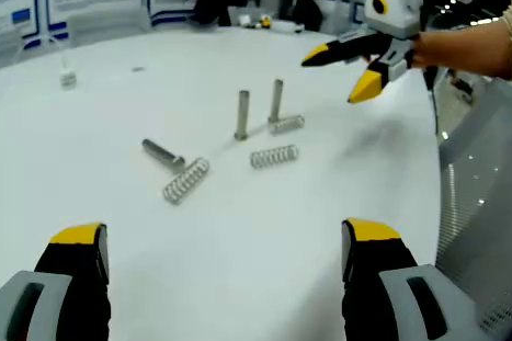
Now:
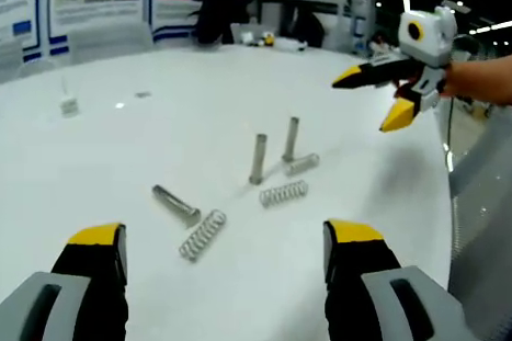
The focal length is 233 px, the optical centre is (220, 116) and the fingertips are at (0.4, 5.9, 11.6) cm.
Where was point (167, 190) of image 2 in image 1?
[155, 143]
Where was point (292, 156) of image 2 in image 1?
[277, 117]
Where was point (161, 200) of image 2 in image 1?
[149, 151]
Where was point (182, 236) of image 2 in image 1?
[167, 181]
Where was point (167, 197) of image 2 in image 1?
[154, 149]
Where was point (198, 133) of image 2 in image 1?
[189, 98]
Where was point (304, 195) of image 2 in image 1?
[293, 160]
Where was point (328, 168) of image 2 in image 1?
[313, 130]
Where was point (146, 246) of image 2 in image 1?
[134, 199]
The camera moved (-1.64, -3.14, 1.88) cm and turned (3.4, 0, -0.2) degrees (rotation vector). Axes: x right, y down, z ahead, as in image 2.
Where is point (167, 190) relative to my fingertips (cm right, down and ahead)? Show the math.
Match in image 1: (155, 143)
Lens distortion: too large to triangulate
Depth ~ 21.9 cm
Right of the camera ~ -5.3 cm
Down from the camera ~ 7.4 cm
From the fingertips = (right, down, depth) - fingertips = (-5.3, 7.4, 21.9) - (0.4, 5.9, 11.6) = (-5.7, 1.5, 10.3) cm
Is that point where the fingertips would close? no
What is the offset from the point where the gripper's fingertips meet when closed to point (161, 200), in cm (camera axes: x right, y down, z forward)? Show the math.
Match in image 1: (149, 151)
Lens distortion: too large to triangulate
Depth ~ 21.7 cm
Right of the camera ~ -5.9 cm
Down from the camera ~ 8.4 cm
From the fingertips = (right, down, depth) - fingertips = (-5.9, 8.4, 21.7) - (0.4, 5.9, 11.6) = (-6.3, 2.5, 10.1) cm
Is that point where the fingertips would close? no
